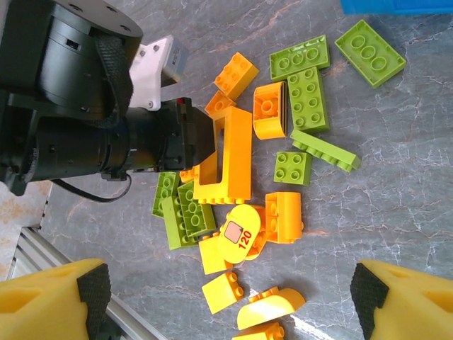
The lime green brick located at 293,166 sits 197 millimetres from the gripper's fingertips.
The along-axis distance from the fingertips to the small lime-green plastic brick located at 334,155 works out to 155 millimetres.
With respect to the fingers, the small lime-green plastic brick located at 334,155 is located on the right.
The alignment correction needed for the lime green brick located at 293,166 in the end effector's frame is 63 millimetres right and 47 millimetres down.
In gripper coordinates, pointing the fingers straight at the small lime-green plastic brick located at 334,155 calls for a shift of 92 millimetres right and 24 millimetres down.
